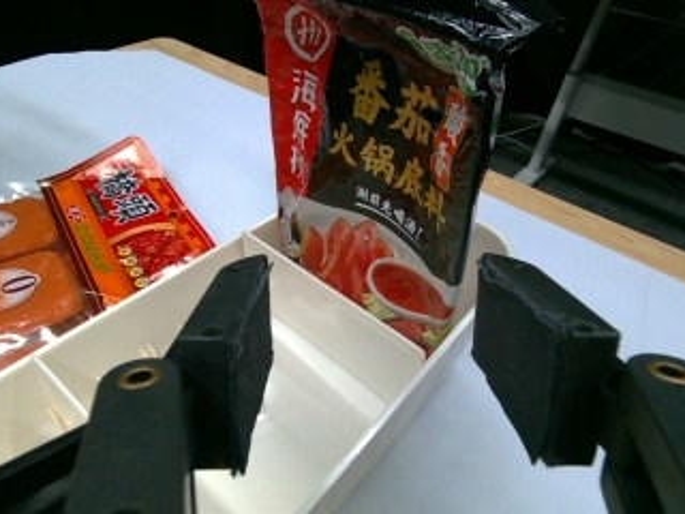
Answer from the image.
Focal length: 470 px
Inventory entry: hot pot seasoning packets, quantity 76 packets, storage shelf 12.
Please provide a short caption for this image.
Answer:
Gripper above a tray with packaged foods
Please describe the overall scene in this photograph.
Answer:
Two black gripper fingers extend over a white, divided tray on a pale tabletop with a wooden edge. A black and red food packet with Chinese lettering stands upright in the tray, while a red packet and a clear package with orange contents lie to the left. The background beyond the table is dark.
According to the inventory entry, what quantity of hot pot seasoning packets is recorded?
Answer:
The inventory entry records a quantity of 76 packets.
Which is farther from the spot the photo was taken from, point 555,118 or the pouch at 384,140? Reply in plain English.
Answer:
It would be point 555,118.
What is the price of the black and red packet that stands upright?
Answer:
The price of the packet cannot be determined from this photo.
